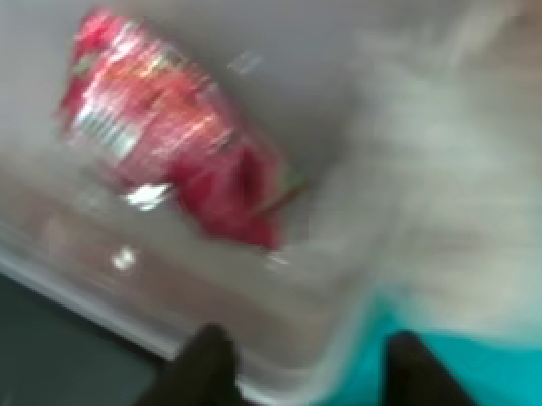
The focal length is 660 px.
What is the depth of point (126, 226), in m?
0.34
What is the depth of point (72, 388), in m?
0.35
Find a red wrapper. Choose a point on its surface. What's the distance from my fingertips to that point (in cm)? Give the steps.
Where the fingertips would meet: pixel (304, 357), depth ≈ 9.5 cm
Red wrapper: pixel (153, 124), depth ≈ 30.6 cm
Ahead = object depth − fingertip depth = 30.6 − 9.5 = 21.1 cm
Right of the fingertips ≈ -7.2 cm
Down from the fingertips ≈ -3.3 cm
Total distance = √(ahead² + right² + down²) = √(21.1² + (-7.2)² + (-3.3)²) = 22.5 cm
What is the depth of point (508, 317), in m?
0.29
